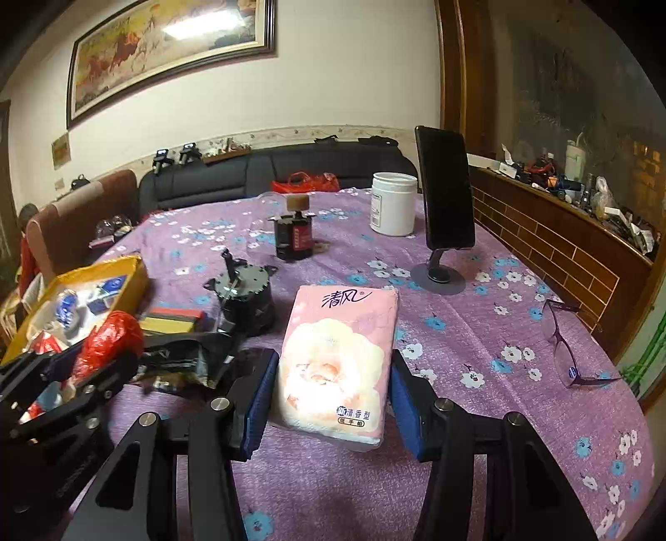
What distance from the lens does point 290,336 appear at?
0.117 metres

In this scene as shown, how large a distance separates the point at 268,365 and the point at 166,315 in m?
0.213

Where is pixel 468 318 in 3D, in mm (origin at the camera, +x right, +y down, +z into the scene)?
(163, 35, 265)

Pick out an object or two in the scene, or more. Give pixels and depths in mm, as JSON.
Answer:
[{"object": "purple tablecloth", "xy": [478, 333], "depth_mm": 243}, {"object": "pink tissue pack", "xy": [339, 362], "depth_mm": 104}]

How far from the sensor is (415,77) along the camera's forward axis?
1.281m

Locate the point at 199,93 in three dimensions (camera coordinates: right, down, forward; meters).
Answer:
(-0.865, -1.303, 1.172)

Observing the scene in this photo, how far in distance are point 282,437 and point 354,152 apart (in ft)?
5.171

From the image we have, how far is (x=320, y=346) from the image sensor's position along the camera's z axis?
0.360 feet

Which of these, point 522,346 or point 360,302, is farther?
point 522,346

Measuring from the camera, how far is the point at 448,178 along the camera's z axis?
27.3cm

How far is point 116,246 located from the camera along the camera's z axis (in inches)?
18.35

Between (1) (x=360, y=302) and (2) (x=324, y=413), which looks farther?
(1) (x=360, y=302)

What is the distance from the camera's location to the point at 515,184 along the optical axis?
0.776m

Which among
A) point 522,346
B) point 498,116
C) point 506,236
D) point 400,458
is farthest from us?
point 498,116

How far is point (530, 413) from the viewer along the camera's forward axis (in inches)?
5.98

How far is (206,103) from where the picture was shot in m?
1.231

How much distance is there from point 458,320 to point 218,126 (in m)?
1.786

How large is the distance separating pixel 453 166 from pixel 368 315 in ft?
0.881
